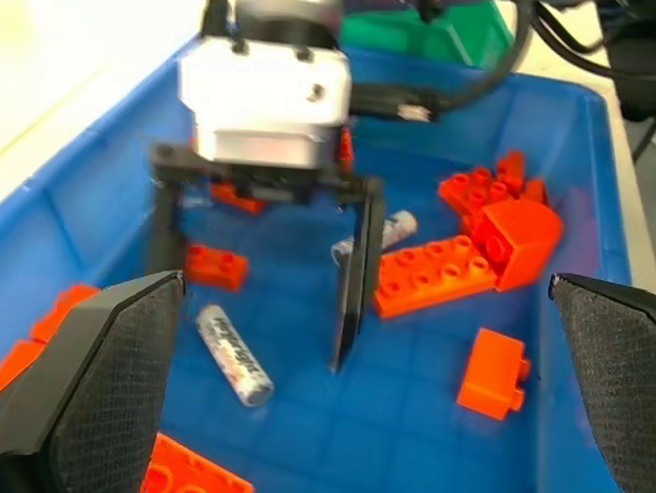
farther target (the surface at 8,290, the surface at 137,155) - The surface at 137,155
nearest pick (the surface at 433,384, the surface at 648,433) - The surface at 648,433
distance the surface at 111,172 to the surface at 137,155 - 0.021 m
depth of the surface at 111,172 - 0.247 m
